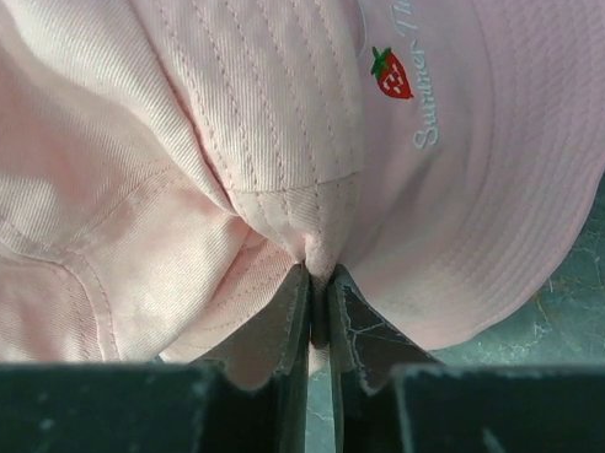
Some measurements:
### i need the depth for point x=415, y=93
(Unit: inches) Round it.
Depth: 6 in.

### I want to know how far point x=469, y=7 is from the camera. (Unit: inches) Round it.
About 7 in from the camera.

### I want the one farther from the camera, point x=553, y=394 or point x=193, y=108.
That's point x=193, y=108.

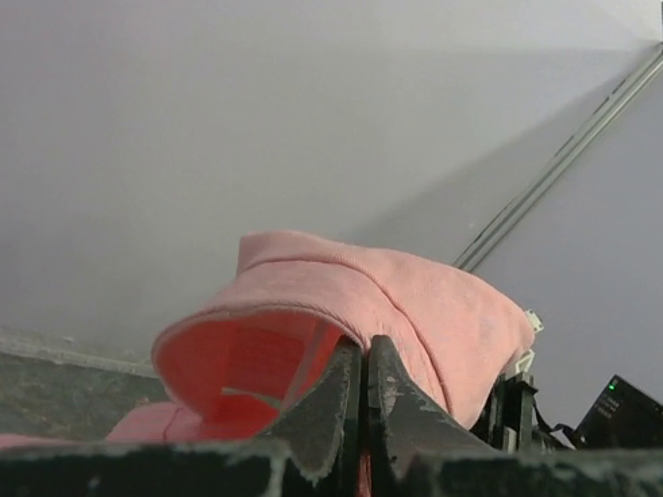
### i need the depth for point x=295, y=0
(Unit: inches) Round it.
Depth: 20 in.

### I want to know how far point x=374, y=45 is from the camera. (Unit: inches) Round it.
About 23 in from the camera.

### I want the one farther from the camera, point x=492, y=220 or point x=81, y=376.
That's point x=492, y=220.

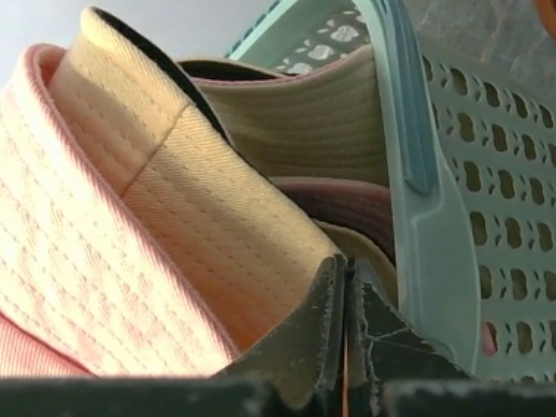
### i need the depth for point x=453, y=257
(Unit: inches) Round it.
Depth: 8 in.

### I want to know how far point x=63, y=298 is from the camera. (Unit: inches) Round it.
About 7 in from the camera.

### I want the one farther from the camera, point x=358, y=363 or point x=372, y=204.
That's point x=372, y=204.

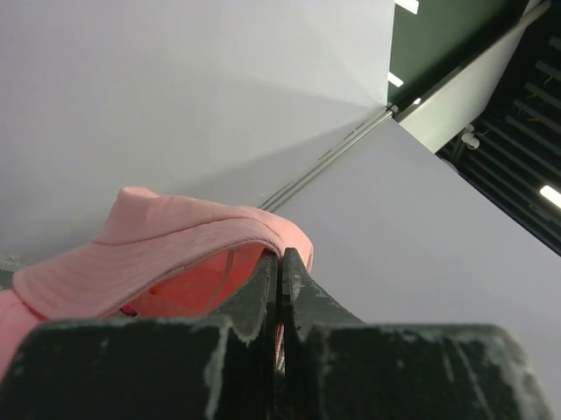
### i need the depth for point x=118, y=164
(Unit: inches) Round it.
Depth: 23 in.

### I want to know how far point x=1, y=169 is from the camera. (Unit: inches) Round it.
About 18 in from the camera.

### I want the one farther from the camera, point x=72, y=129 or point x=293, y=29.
That's point x=293, y=29.

